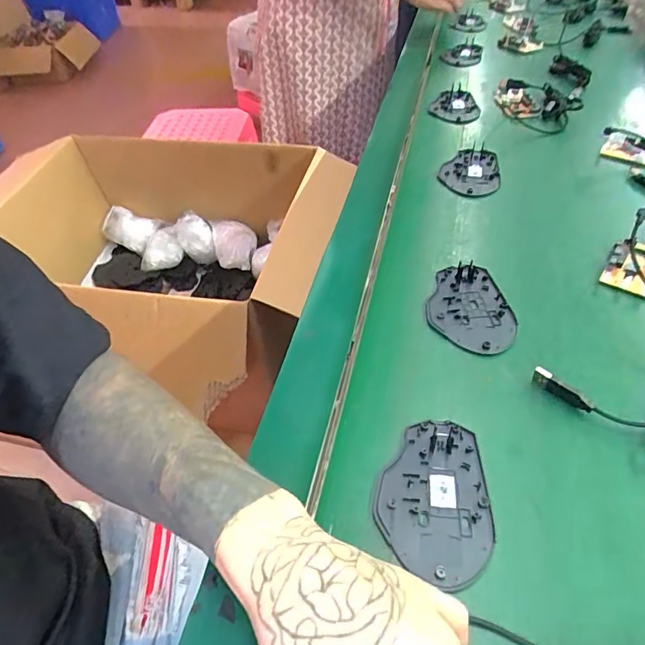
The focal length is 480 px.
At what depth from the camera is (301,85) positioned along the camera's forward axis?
1.12 meters

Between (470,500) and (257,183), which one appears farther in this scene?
(257,183)

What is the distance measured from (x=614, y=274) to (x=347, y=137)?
2.839 ft

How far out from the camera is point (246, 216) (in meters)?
1.04

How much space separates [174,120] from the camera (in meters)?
1.65

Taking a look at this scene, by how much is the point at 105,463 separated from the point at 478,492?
241mm

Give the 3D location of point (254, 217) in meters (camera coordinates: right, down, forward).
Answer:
(-0.147, -0.225, 1.035)

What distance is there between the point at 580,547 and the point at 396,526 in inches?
4.45

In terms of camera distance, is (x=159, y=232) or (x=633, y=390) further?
(x=159, y=232)

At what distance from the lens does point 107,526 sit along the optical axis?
45.1cm

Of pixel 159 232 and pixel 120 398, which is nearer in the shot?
pixel 120 398

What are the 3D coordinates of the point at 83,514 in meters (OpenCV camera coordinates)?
(-0.228, 0.184, 0.459)

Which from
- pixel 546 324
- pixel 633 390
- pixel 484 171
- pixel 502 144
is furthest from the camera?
pixel 502 144

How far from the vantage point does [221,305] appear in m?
0.62

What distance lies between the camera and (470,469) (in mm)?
331

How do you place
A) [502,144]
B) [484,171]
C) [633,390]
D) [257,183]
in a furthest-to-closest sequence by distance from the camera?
1. [257,183]
2. [502,144]
3. [484,171]
4. [633,390]

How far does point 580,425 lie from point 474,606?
15.5cm

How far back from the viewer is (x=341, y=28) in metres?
1.12

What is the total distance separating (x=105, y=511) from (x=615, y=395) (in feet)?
1.54

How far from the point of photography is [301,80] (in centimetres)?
111.3

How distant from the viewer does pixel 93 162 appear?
1.03 meters

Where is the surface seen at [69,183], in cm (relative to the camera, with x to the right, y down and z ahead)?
(-55.1, -30.3, 104.9)

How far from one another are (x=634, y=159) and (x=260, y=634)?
687 mm
